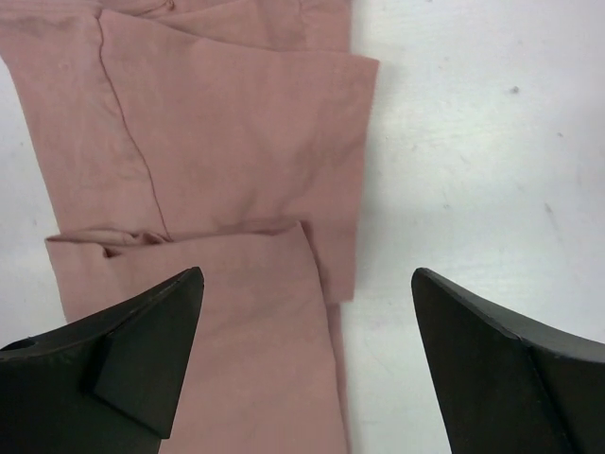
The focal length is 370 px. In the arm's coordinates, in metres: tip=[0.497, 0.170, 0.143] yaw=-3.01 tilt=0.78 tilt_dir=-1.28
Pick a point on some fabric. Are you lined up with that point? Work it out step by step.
Fabric: pixel (198, 127)
Where the gripper would land if lowered straight down: (333, 240)
Error right in the picture ≈ -0.100 m
Error up in the picture ≈ 0.082 m
Picture right, in the arm's axes = (cos(yaw), sin(yaw)) = (cos(-3.01), sin(-3.01)) = (-0.991, -0.131)
Picture up, in the arm's axes = (-sin(yaw), cos(yaw)) = (0.131, -0.991)
Move = error right × picture right + error up × picture up = -0.100 × (-0.991, -0.131) + 0.082 × (0.131, -0.991) = (0.110, -0.068) m
Target = tip + move = (0.497, 0.170) + (0.110, -0.068) = (0.607, 0.102) m
Length of the move = √(0.110² + (-0.068)²) = 0.129 m
Lined up (within 0.02 m)? 0.129 ≥ 0.02, so no
